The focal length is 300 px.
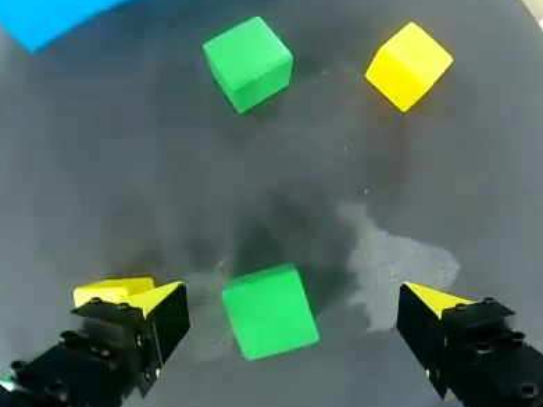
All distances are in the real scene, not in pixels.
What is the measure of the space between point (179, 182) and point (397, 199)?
0.344ft

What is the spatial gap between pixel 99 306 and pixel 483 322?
0.109 metres

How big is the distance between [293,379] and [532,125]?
213mm

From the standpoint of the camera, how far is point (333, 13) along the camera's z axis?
0.465 feet

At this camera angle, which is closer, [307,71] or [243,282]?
[243,282]

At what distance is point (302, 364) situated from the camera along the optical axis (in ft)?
0.412

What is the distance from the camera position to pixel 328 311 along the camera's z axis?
0.420 ft

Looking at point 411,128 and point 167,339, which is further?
point 411,128

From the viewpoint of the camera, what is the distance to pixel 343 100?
0.451 ft

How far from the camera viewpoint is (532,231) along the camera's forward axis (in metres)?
0.126

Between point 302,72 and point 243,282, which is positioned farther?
point 302,72

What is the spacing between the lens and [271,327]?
101mm

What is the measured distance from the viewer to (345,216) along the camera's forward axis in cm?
13.2

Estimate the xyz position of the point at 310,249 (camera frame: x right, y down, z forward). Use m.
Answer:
(0.017, 0.021, 0.131)

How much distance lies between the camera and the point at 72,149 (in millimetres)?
141

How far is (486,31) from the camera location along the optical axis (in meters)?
0.139

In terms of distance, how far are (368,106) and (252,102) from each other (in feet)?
0.192

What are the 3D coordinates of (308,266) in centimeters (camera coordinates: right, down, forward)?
(1.7, 2.8, 13.1)

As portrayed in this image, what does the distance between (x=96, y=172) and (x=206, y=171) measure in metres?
0.065

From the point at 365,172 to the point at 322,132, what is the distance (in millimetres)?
28

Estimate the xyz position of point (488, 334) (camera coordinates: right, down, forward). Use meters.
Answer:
(0.056, 0.036, 0.056)
